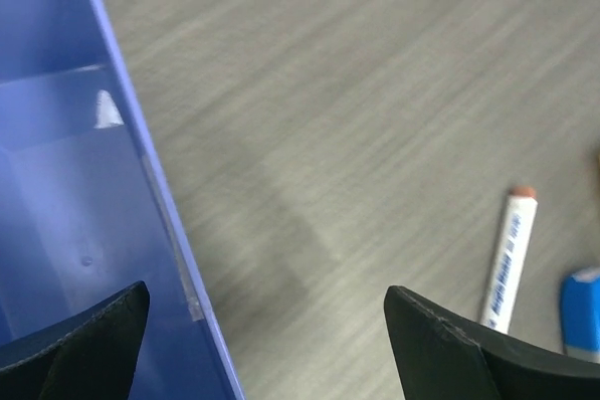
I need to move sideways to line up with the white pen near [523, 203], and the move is 14cm to the right.
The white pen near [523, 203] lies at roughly 22cm from the camera.
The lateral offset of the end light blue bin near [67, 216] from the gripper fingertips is 9cm to the left.
